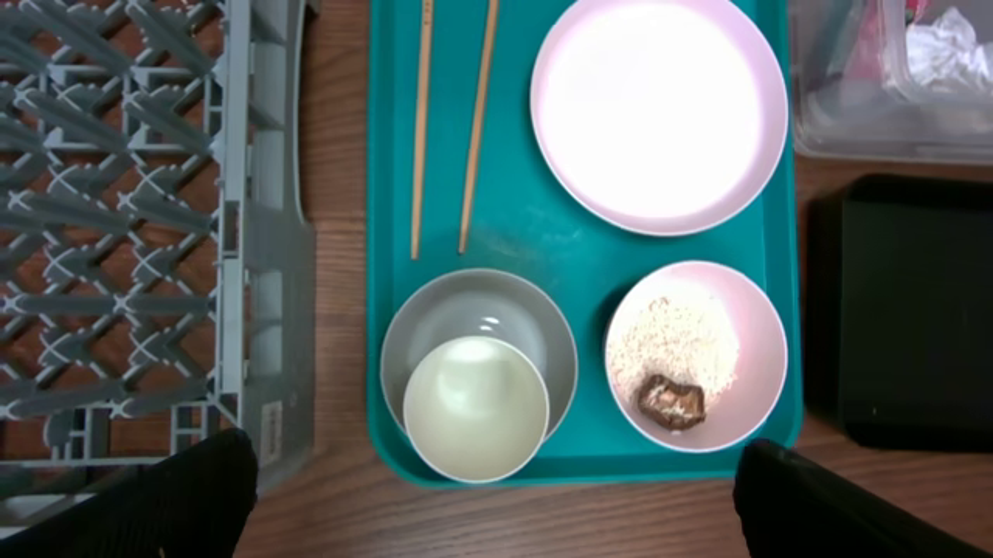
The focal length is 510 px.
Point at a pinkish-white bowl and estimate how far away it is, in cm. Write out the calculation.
Pixel: (660, 107)
Endpoints: (532, 117), (787, 117)
Size in the image = 787 - 532 = 255 px
Physical size ≈ 18.5 cm
Depth = focal length · physical size / size in the image = 510 · 18.5 / 255 = 37.0 cm
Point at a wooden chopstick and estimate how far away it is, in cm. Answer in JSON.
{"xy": [481, 101], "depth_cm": 35.8}
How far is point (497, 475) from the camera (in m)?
0.263
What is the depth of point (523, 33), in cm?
36.7
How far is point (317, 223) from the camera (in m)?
0.352
